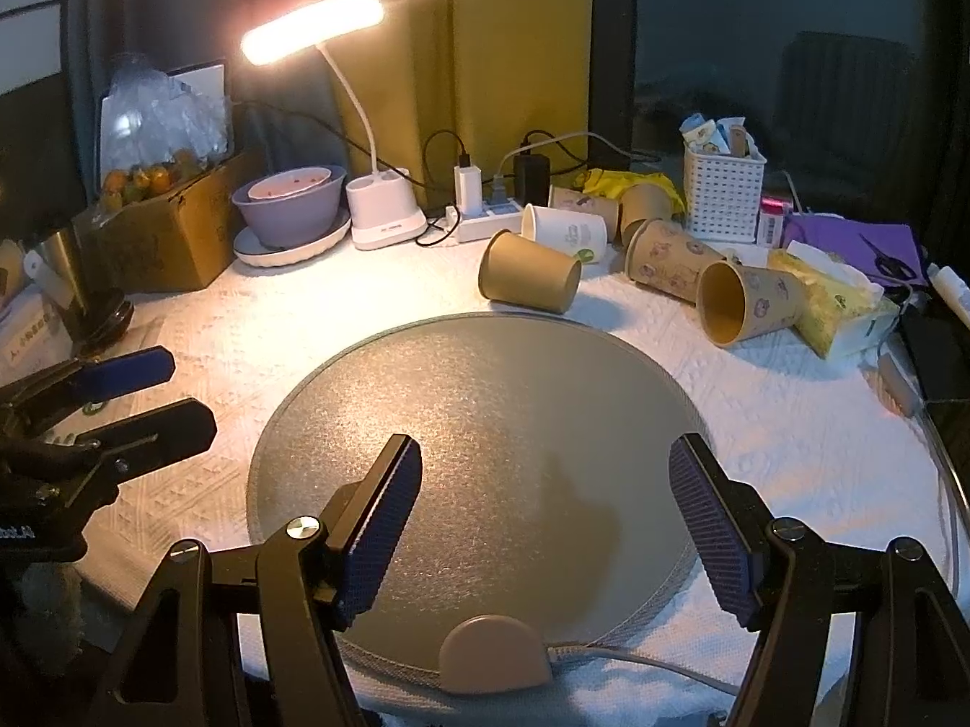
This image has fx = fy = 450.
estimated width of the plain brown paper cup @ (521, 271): 59 mm
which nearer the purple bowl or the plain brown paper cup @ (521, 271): the plain brown paper cup
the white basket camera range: 515 mm
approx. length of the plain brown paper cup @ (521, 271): 91 mm
